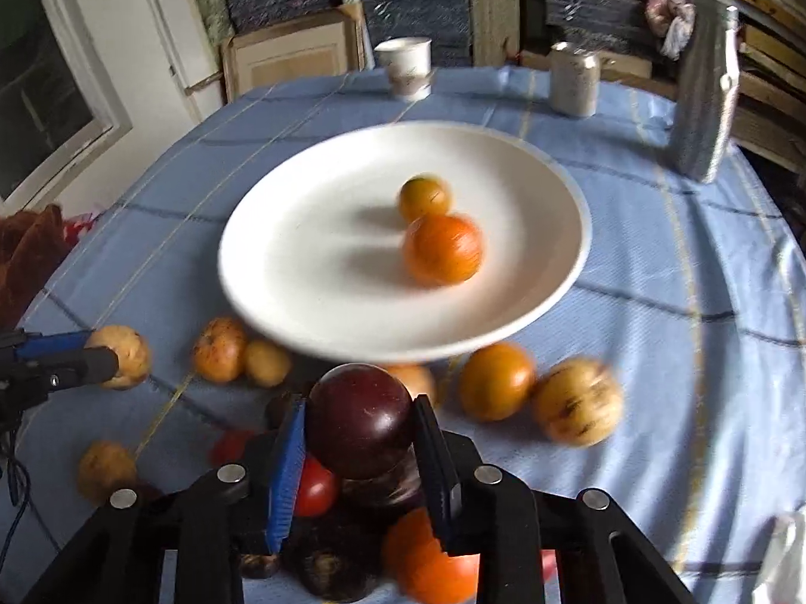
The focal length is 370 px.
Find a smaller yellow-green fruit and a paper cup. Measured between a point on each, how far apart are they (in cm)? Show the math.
Smaller yellow-green fruit: pixel (423, 197), depth ≈ 23.4 cm
Paper cup: pixel (407, 67), depth ≈ 40.7 cm
Gap in the image plane ≈ 24.9 cm
Depth gap = 40.7 − 23.4 = 17.3 cm
Distance = √(gap in the image plane² + depth gap²) = √(24.9² + 17.3²) = 30.3 cm
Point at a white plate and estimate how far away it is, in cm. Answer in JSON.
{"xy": [300, 264], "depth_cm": 25.8}
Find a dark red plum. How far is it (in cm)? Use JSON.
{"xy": [360, 428], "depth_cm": 10.8}
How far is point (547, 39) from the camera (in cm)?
90.7
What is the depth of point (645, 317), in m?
0.185
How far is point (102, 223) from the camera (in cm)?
41.1
